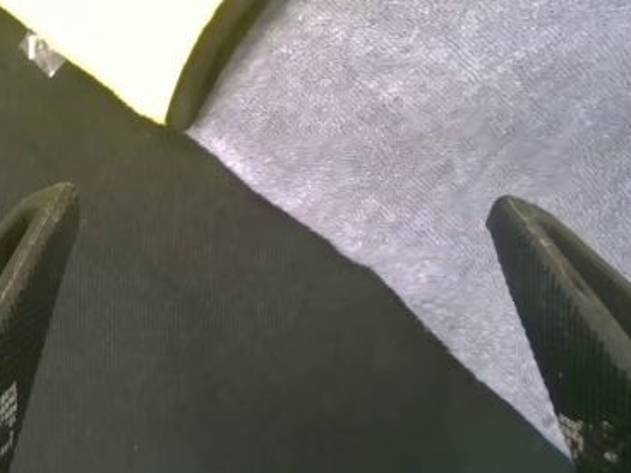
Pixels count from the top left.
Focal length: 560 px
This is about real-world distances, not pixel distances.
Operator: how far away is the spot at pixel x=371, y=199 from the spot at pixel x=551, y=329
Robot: 12.4 centimeters.
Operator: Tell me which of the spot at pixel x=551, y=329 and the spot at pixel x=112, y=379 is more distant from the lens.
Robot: The spot at pixel x=112, y=379.
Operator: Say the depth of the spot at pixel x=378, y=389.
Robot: 25.9 centimeters.
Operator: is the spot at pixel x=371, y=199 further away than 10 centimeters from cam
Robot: Yes.
